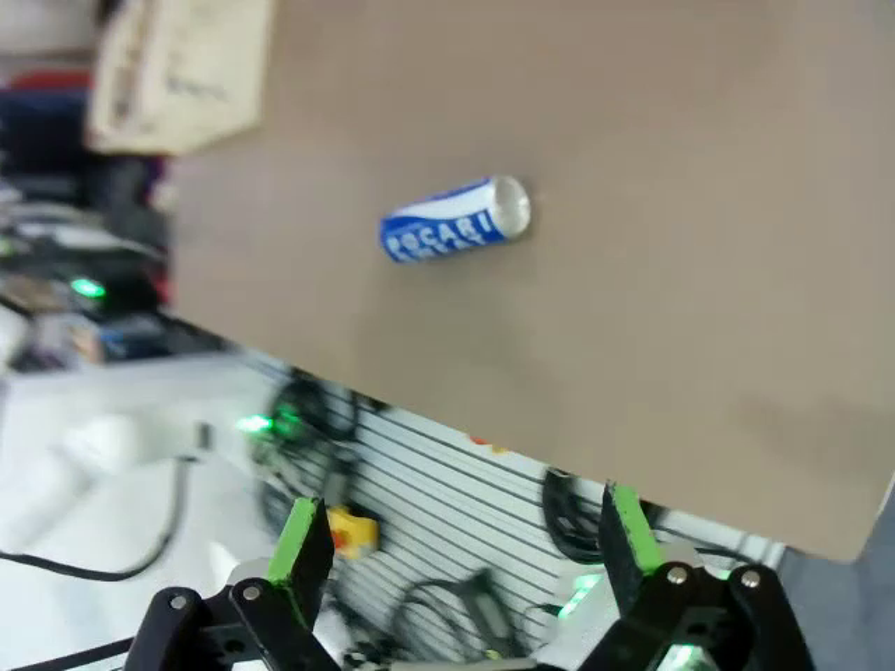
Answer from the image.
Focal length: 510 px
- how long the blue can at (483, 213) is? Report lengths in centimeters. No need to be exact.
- ~14 centimeters
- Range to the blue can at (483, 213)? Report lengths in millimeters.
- ~383 millimeters
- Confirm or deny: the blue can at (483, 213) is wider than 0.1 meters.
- no
